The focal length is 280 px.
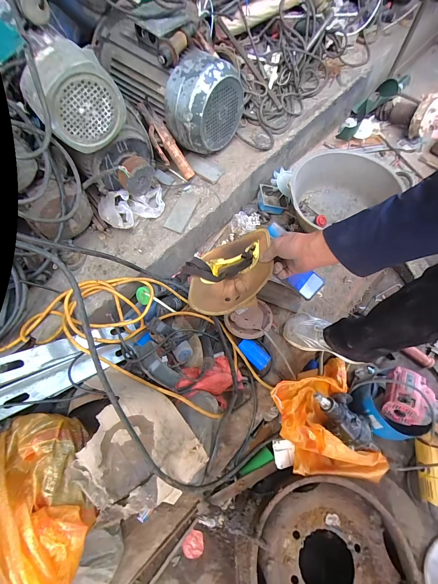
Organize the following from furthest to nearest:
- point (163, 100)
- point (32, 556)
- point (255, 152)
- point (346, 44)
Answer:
point (346, 44) > point (255, 152) > point (163, 100) > point (32, 556)

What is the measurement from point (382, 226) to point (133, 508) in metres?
0.746

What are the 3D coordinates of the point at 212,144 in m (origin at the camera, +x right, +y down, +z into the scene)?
(-0.020, -0.482, 0.908)

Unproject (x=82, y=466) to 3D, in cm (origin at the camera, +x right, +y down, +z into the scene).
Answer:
(-28.5, 36.3, 57.9)

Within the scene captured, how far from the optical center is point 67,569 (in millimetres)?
524

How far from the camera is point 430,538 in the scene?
0.817 metres

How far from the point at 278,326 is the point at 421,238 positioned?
565 mm

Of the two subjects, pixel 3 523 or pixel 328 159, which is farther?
pixel 328 159

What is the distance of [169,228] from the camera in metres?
0.873

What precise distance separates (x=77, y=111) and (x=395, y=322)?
31.00 inches

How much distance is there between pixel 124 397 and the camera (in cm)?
62.9

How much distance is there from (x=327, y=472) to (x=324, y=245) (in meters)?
0.670

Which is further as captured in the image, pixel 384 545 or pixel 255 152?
pixel 255 152

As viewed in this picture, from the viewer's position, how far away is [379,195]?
108.2cm

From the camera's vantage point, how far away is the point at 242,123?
3.364ft

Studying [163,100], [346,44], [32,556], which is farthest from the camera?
[346,44]

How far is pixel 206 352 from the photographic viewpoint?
76.6 cm

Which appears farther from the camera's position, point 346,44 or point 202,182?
point 346,44

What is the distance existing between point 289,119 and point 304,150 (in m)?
0.180

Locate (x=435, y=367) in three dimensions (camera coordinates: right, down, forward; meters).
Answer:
(0.785, 0.272, 1.006)

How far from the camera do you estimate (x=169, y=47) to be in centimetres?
74.2

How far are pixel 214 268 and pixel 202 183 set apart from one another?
393mm

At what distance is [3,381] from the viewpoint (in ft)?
1.866
